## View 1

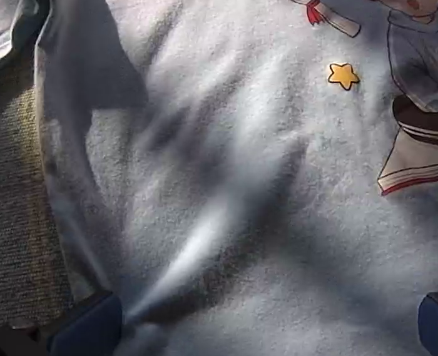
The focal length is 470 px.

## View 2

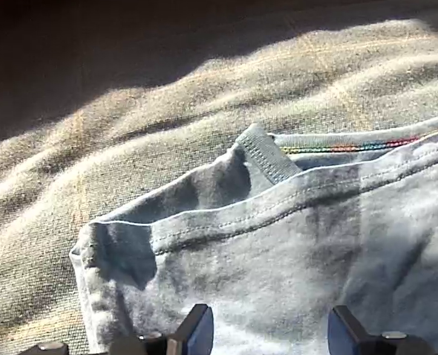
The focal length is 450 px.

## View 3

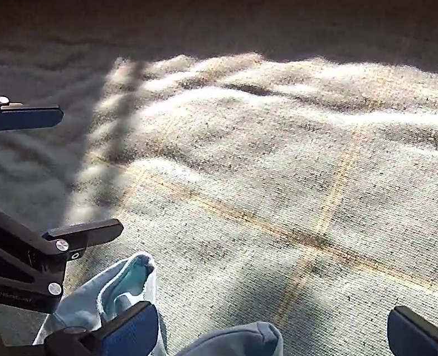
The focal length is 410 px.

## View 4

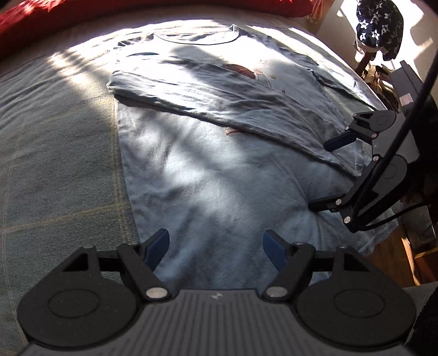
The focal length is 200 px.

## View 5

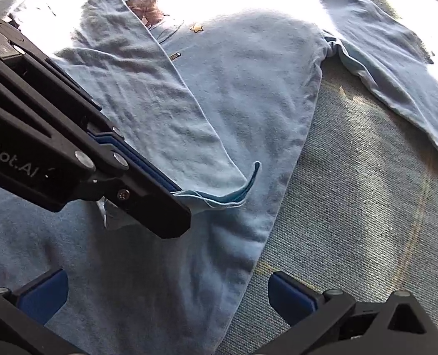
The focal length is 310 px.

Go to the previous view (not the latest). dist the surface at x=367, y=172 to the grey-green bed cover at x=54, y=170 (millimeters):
334
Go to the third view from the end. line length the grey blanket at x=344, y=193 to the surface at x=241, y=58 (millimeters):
180
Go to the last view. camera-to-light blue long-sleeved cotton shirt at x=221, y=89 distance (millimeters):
226
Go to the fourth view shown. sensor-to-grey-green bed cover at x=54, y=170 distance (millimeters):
176
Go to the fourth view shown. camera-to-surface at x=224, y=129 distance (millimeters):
235
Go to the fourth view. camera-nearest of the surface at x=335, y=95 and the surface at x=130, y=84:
surface at x=130, y=84
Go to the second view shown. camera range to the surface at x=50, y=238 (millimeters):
219
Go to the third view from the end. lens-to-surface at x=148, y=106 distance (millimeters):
395
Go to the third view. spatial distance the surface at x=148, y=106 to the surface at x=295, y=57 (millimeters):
145
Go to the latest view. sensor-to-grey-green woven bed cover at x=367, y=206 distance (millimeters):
195
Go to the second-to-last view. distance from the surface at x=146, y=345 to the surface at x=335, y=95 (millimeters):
478
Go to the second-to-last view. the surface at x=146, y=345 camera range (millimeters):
37
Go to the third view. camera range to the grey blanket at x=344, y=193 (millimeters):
266
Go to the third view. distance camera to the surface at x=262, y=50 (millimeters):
376
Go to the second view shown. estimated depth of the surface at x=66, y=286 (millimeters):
203
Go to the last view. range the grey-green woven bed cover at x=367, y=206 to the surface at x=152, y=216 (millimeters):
145
